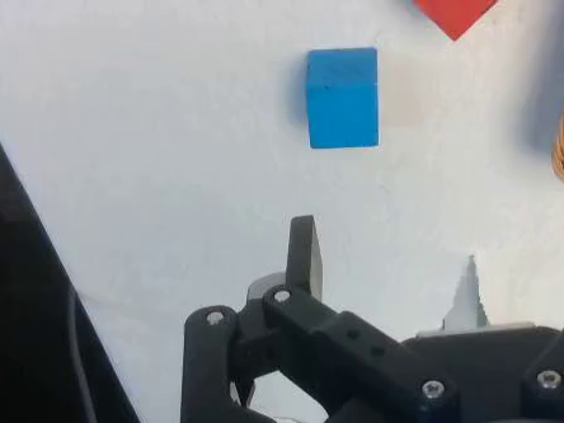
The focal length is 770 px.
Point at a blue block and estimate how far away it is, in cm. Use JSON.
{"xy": [341, 75], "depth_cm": 52.5}
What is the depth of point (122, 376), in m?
0.825
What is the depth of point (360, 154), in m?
0.615
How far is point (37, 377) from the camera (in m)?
1.368
